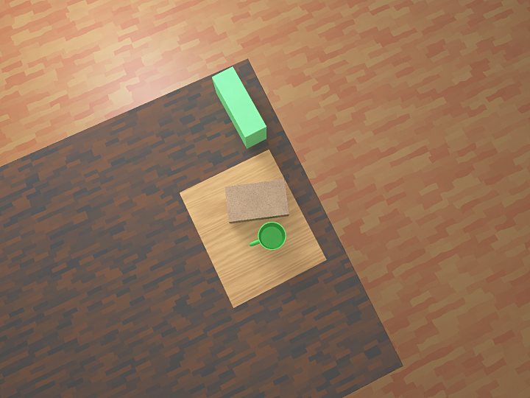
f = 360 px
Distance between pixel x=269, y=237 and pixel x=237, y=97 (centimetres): 41.3
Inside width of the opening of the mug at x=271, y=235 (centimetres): 7.3
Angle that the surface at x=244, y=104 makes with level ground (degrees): 0
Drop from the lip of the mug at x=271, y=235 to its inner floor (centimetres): 6.4
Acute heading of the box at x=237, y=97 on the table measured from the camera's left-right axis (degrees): 62
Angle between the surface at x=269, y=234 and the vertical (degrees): 90
